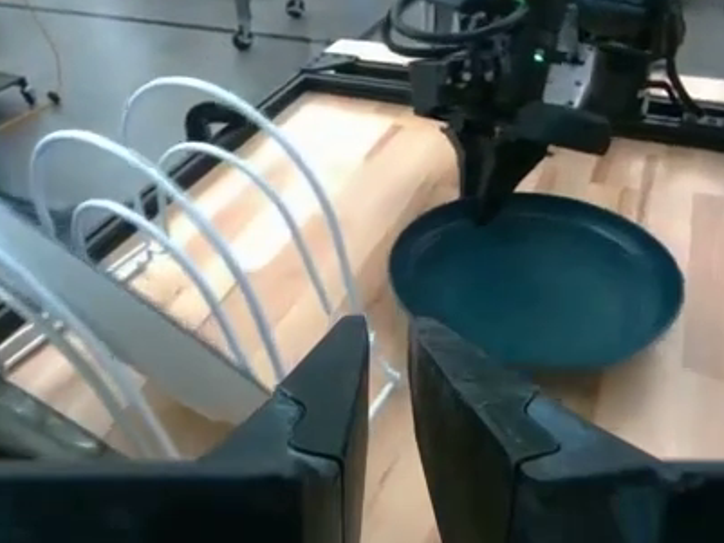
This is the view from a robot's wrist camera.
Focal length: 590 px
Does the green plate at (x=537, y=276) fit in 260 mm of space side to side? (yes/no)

yes

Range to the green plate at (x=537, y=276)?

0.440 m

